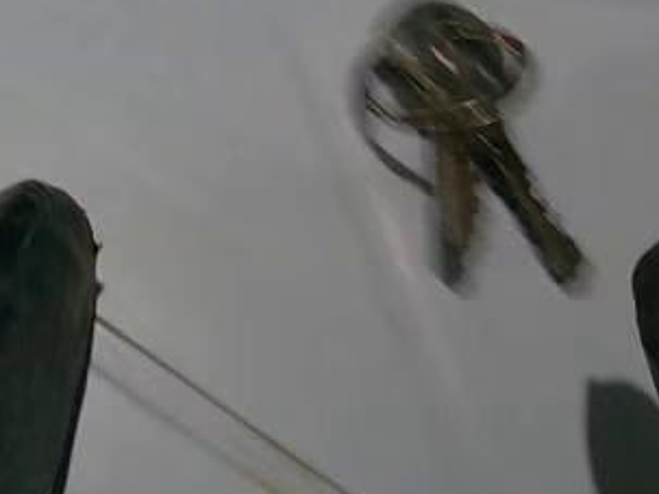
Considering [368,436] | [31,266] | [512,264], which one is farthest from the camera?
[512,264]

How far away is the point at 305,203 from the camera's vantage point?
123 mm

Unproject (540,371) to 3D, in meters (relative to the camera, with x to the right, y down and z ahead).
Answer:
(0.028, 0.017, 0.119)

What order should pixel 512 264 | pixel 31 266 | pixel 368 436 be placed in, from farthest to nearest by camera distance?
1. pixel 512 264
2. pixel 368 436
3. pixel 31 266

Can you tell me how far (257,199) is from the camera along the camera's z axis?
4.75 inches

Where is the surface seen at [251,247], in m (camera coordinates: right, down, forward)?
(-0.011, 0.000, 0.116)

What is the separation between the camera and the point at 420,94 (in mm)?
139

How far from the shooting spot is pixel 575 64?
15.2 cm

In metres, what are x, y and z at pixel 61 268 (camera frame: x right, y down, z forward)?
(-0.028, 0.002, 0.089)

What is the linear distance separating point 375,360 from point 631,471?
0.036 m

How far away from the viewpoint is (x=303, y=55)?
0.447ft

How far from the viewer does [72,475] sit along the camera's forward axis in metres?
0.094

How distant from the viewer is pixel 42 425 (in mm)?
83

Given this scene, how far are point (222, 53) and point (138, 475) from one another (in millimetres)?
66

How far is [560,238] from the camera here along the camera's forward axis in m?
0.132

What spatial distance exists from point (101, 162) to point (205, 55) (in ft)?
0.084

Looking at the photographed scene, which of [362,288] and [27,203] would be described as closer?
[27,203]

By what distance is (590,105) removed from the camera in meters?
0.148

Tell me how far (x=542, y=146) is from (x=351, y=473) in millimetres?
64

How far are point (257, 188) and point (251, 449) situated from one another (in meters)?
0.037

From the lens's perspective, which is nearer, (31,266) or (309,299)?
(31,266)

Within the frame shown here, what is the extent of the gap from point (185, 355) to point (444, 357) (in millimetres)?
34
